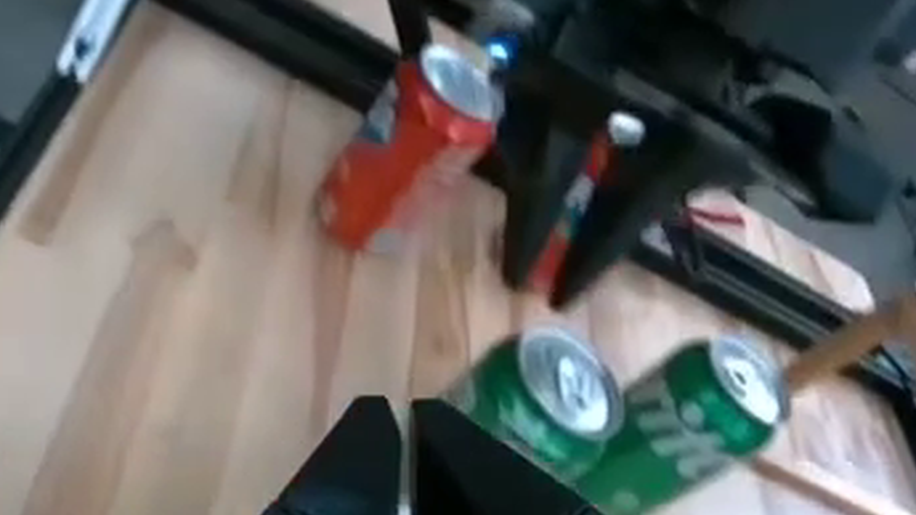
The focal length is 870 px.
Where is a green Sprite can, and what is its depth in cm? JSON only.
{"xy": [710, 399], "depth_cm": 42.2}
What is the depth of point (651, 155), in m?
0.31
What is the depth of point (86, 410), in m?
0.38
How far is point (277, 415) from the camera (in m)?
0.43
